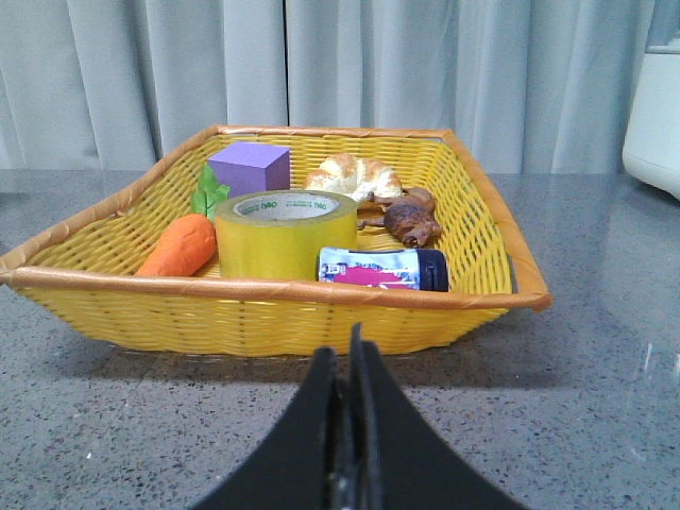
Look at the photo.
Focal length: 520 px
Q1. I'd like the distance from the camera to the tape. Report lengths in cm. Return JSON.
A1. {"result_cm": 35.9}

Q2. Give me the range from the camera to the yellow basket at pixel (267, 312). Report lengths in cm. Return JSON.
A2. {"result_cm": 26.7}

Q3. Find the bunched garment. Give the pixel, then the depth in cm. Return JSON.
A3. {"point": null, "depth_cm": null}

